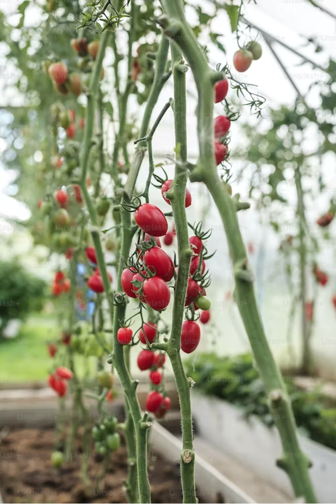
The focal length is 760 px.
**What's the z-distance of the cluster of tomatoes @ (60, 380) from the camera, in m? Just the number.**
1.93

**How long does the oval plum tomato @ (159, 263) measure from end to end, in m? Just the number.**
0.05

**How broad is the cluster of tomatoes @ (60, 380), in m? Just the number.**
0.06

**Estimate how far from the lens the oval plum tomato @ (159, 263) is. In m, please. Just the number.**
0.96

